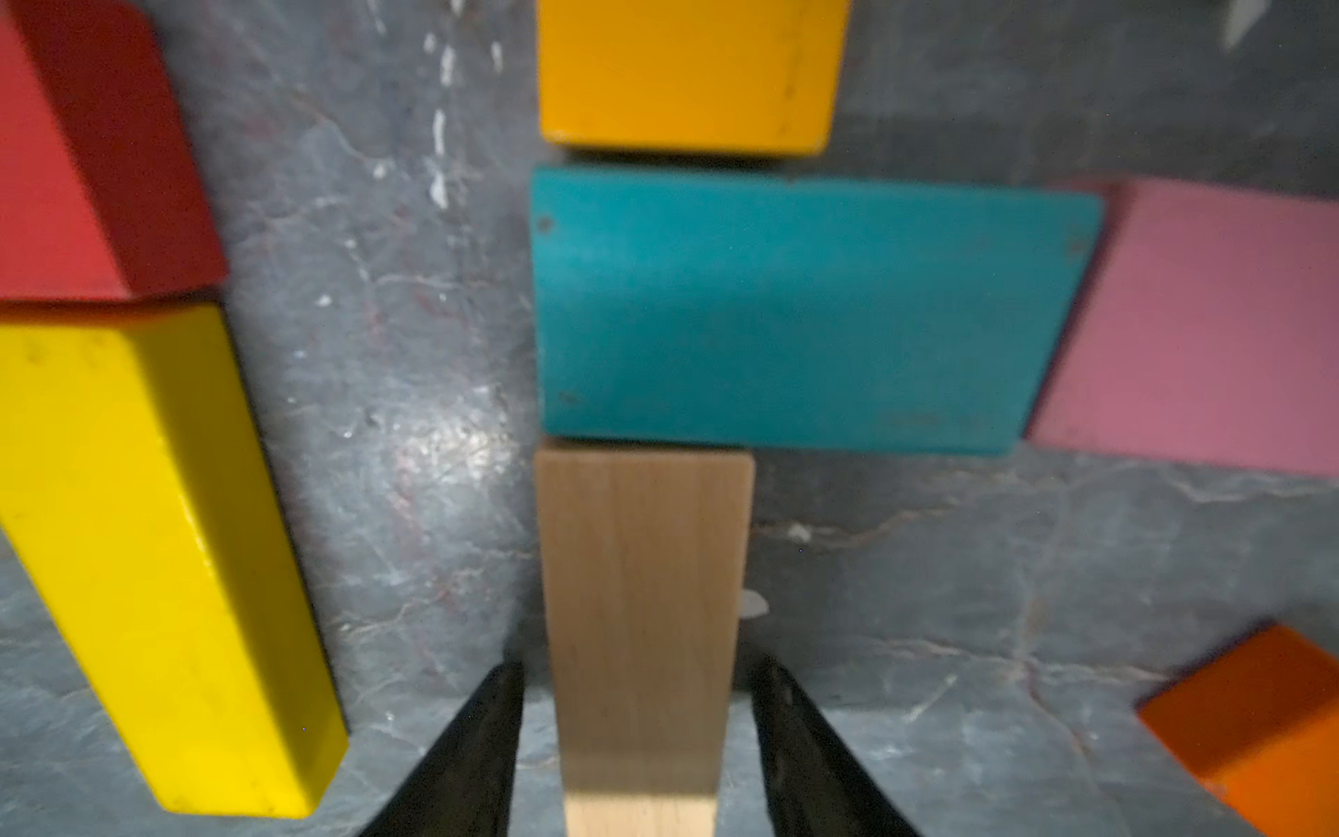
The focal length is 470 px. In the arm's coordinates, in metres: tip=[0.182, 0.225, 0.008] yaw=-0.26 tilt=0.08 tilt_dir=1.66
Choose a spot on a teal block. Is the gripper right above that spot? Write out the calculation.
Teal block: at (798, 312)
Where the gripper would land: (654, 686)
Error right in the picture ≈ 0.017 m
Error up in the picture ≈ 0.073 m
Picture right, in the arm's axes = (cos(yaw), sin(yaw)) = (cos(-0.26), sin(-0.26)) = (0.966, -0.257)
Picture up, in the arm's axes = (-sin(yaw), cos(yaw)) = (0.257, 0.966)
Move = error right × picture right + error up × picture up = 0.017 × (0.966, -0.257) + 0.073 × (0.257, 0.966) = (0.035, 0.066) m
Goal = tip + move = (0.182, 0.225) + (0.035, 0.066) = (0.217, 0.291) m
Length of the move = √(0.035² + 0.066²) = 0.075 m
Lined up (within 0.02 m)? 0.075 ≥ 0.02, so no
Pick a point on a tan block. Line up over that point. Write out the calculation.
Tan block: at (641, 615)
Where the gripper would land: (654, 686)
Error right in the picture ≈ -0.001 m
Error up in the picture ≈ 0.029 m
Picture right, in the arm's axes = (cos(yaw), sin(yaw)) = (cos(-0.26), sin(-0.26)) = (0.966, -0.257)
Picture up, in the arm's axes = (-sin(yaw), cos(yaw)) = (0.257, 0.966)
Move = error right × picture right + error up × picture up = -0.001 × (0.966, -0.257) + 0.029 × (0.257, 0.966) = (0.006, 0.028) m
Goal = tip + move = (0.182, 0.225) + (0.006, 0.028) = (0.188, 0.253) m
Length of the move = √(0.006² + 0.028²) = 0.029 m
Already lined up (within 0.02 m)? 0.029 ≥ 0.02, so no
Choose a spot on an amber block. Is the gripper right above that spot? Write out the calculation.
Amber block: at (689, 72)
Where the gripper would land: (654, 686)
Error right in the picture ≈ 0.004 m
Error up in the picture ≈ 0.094 m
Picture right, in the arm's axes = (cos(yaw), sin(yaw)) = (cos(-0.26), sin(-0.26)) = (0.966, -0.257)
Picture up, in the arm's axes = (-sin(yaw), cos(yaw)) = (0.257, 0.966)
Move = error right × picture right + error up × picture up = 0.004 × (0.966, -0.257) + 0.094 × (0.257, 0.966) = (0.028, 0.090) m
Goal = tip + move = (0.182, 0.225) + (0.028, 0.090) = (0.210, 0.315) m
Length of the move = √(0.028² + 0.090²) = 0.094 m
Lined up (within 0.02 m)? 0.094 ≥ 0.02, so no
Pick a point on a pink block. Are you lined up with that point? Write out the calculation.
Pink block: at (1204, 326)
Where the gripper would land: (654, 686)
Error right in the picture ≈ 0.064 m
Error up in the picture ≈ 0.072 m
Picture right, in the arm's axes = (cos(yaw), sin(yaw)) = (cos(-0.26), sin(-0.26)) = (0.966, -0.257)
Picture up, in the arm's axes = (-sin(yaw), cos(yaw)) = (0.257, 0.966)
Move = error right × picture right + error up × picture up = 0.064 × (0.966, -0.257) + 0.072 × (0.257, 0.966) = (0.080, 0.053) m
Goal = tip + move = (0.182, 0.225) + (0.080, 0.053) = (0.262, 0.278) m
Length of the move = √(0.080² + 0.053²) = 0.096 m
Lined up (within 0.02 m)? 0.096 ≥ 0.02, so no
